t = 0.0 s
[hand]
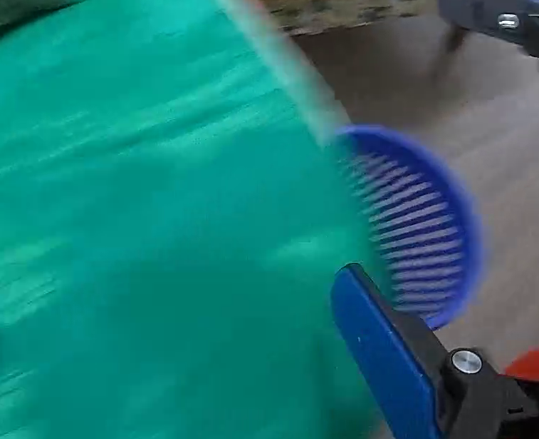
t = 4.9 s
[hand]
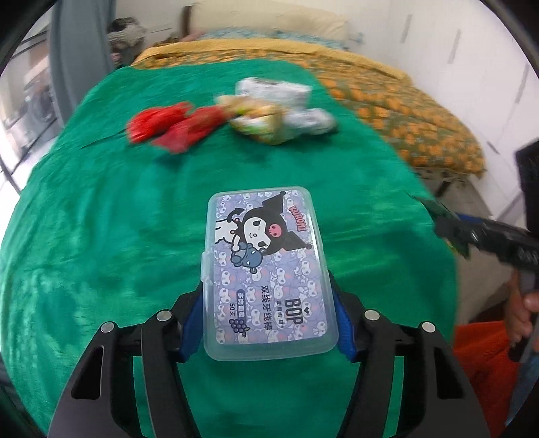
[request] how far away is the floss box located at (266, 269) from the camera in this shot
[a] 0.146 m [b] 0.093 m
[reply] b
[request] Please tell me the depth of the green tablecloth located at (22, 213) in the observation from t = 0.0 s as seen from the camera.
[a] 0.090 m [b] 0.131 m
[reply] b
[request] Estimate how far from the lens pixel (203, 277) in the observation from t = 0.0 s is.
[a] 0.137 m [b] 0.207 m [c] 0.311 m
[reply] a
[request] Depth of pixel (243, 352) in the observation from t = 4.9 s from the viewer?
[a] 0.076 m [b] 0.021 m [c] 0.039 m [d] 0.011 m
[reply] a
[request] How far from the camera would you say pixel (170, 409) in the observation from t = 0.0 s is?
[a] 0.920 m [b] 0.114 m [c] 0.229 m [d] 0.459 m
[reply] b
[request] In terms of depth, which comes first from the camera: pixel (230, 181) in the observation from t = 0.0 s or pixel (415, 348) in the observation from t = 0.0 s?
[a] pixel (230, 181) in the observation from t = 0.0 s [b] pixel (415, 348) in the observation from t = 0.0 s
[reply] b
